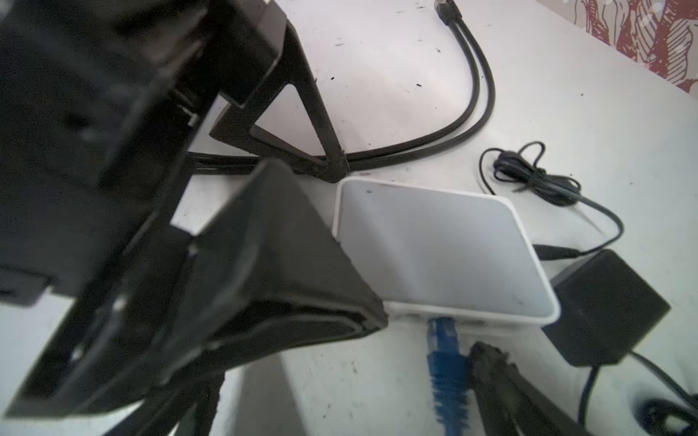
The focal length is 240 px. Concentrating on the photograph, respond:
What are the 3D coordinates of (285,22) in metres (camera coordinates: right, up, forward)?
(-0.026, 0.075, 0.102)

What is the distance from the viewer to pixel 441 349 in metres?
0.102

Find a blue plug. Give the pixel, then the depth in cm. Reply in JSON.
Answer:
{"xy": [441, 332], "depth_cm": 10.7}

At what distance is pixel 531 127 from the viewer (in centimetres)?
22.0

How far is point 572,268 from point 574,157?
0.398 ft

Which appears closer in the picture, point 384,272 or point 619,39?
point 384,272

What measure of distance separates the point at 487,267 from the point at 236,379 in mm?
125

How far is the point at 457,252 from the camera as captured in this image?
0.401 feet

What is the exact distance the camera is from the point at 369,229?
123 millimetres

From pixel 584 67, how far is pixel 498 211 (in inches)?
11.60

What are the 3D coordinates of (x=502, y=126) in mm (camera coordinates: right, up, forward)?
(136, 72, 216)

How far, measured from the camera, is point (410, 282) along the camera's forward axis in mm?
111

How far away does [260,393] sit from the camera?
105 millimetres

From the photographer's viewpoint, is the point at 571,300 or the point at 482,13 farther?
the point at 482,13

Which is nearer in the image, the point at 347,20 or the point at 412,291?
the point at 412,291

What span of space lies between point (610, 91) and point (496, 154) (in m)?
0.203

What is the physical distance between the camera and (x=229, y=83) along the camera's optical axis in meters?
0.075

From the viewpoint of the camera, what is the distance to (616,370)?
0.127m
